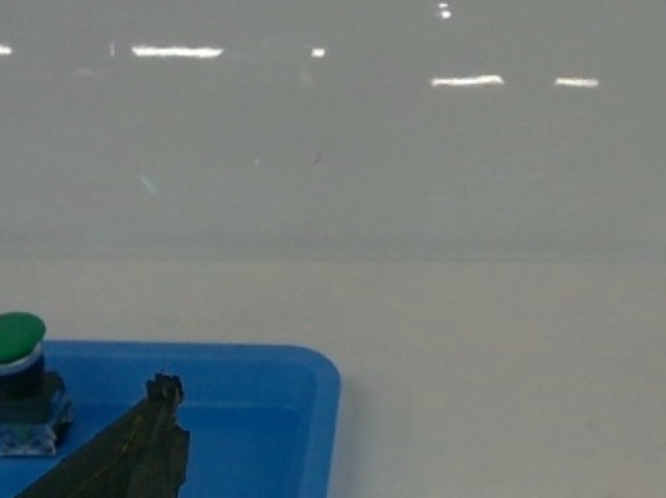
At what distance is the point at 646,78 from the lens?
24.41 inches

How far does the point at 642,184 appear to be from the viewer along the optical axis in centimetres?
63.8

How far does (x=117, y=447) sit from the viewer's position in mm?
89

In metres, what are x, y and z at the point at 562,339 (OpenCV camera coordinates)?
(0.158, 0.063, 0.549)

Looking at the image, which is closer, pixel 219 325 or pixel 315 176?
pixel 219 325

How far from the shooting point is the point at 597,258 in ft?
2.14

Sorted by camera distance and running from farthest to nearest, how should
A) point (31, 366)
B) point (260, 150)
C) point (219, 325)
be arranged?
point (260, 150) → point (219, 325) → point (31, 366)

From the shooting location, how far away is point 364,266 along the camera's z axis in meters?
0.64

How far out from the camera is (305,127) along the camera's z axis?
0.65m

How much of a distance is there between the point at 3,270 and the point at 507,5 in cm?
43.3

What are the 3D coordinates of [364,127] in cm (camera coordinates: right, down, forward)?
(2.6, -9.5, 64.3)

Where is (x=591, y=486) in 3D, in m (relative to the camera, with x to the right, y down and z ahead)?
(0.143, 0.133, 0.440)

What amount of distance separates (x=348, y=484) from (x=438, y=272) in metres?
0.22

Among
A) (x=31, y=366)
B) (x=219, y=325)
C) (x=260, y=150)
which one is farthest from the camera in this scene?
(x=260, y=150)

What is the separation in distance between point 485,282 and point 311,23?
0.24 meters

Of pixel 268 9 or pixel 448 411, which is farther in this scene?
pixel 268 9

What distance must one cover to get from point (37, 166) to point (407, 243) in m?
0.29

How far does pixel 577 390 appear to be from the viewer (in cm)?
50.5

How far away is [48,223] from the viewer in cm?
68.5

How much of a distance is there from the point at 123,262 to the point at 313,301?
163 millimetres

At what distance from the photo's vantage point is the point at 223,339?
0.56 meters

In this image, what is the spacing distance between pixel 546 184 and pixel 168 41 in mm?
313

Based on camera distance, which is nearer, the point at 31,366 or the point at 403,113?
the point at 31,366
